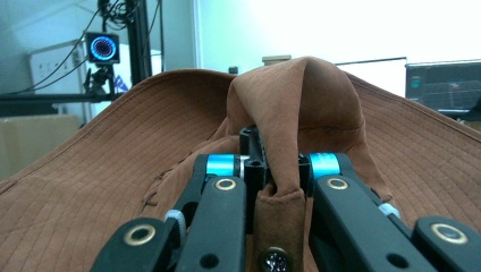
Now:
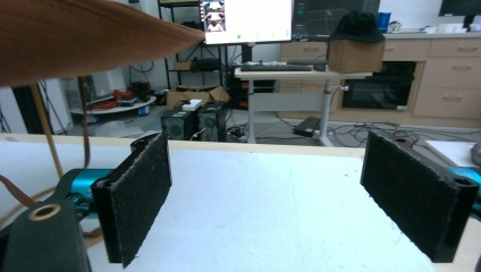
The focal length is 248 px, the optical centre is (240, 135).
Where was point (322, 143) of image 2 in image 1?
hidden
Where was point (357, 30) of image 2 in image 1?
out of view
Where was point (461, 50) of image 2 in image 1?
out of view
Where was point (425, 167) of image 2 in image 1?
on the gripper
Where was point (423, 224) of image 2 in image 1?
on the gripper
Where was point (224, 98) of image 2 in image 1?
hidden
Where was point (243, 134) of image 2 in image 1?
hidden
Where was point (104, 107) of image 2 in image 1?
hidden
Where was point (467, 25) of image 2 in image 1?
out of view
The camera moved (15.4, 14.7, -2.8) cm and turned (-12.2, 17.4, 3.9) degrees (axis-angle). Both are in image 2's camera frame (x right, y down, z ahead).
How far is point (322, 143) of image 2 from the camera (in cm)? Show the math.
Same point in image 1: hidden, so can't triangulate
Depth ≈ 199.7 cm
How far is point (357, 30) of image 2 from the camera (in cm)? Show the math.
Same point in image 1: out of view, so can't triangulate
Depth ≈ 137.1 cm
